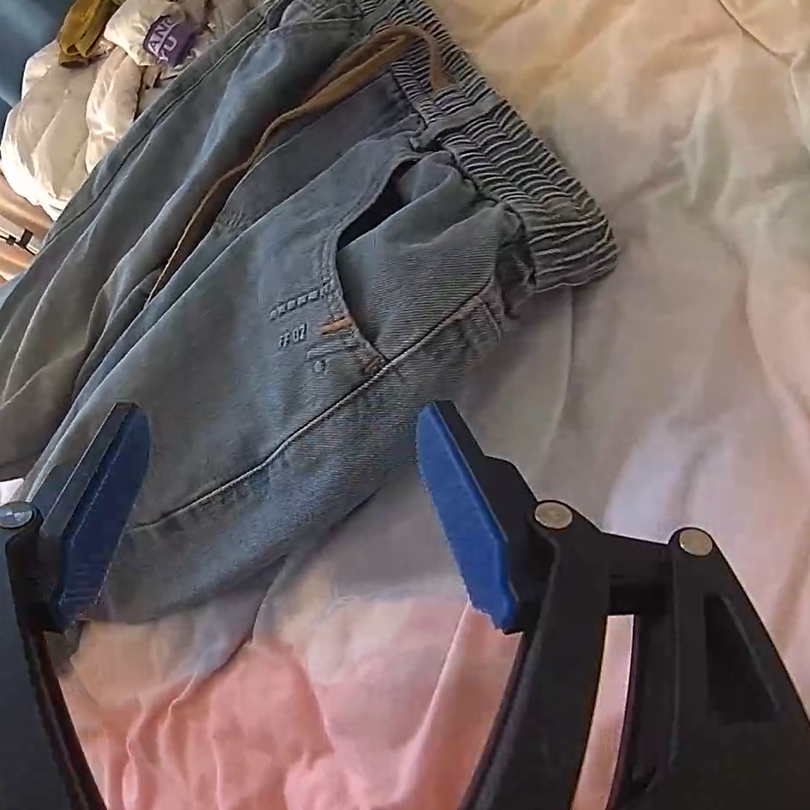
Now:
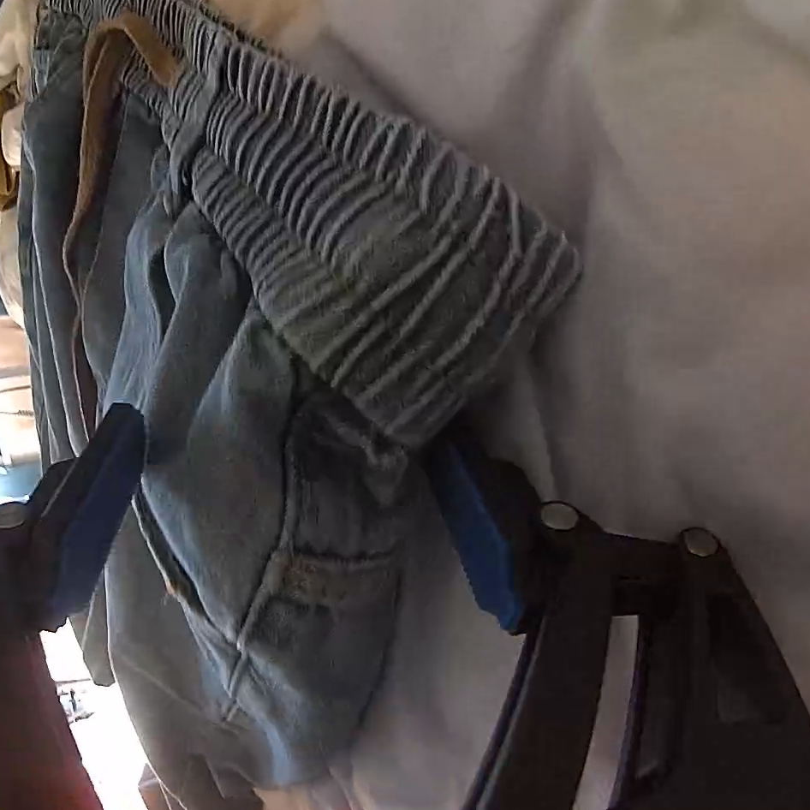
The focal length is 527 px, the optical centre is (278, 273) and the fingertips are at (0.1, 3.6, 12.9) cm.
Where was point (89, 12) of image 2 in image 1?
[371, 3]
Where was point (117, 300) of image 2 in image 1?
[302, 176]
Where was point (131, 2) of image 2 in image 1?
[431, 30]
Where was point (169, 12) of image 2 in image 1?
[452, 54]
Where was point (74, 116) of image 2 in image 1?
[328, 53]
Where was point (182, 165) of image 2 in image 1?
[441, 132]
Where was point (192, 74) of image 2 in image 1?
[460, 95]
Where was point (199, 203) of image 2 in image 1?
[454, 153]
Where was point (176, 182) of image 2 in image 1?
[430, 137]
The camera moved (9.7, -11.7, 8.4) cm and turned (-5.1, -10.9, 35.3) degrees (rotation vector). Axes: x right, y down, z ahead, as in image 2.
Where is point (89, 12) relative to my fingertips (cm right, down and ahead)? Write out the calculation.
Match in image 1: (371, 3)
Lens distortion: too large to triangulate
Depth by eye ≈ 24.3 cm
Right of the camera ≈ -10.1 cm
Down from the camera ≈ -13.9 cm
From the fingertips = (right, down, depth) - fingertips = (-10.1, -13.9, 24.3) - (0.1, 3.6, 12.9) = (-10.2, -17.5, 11.4) cm
Between the fingers? no
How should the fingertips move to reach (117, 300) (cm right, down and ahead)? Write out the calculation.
Match in image 1: (302, 176)
Lens distortion: small
With the camera's turn undone = (302, 176) rotated by (5.1, 10.9, -35.3) degrees = (322, 101)
Parallax in x = 322 - 117 = 205 px
Pixels from centre = 322 - 278 = 44 px
Depth = (focal length × move right - pixels from centre × move ahead) / parallax = (527 × 9.7 - 44 × 8.4) / 205 = (5111.9 - 369.6) / 205 = 4742.3 / 205 = 23.1 cm
Right of the camera ≈ -7.3 cm
Down from the camera ≈ 1.2 cm
From the fingertips = (right, down, depth) - fingertips = (-7.3, 1.2, 23.1) - (0.1, 3.6, 12.9) = (-7.4, -2.4, 10.2) cm
Between the fingers? no
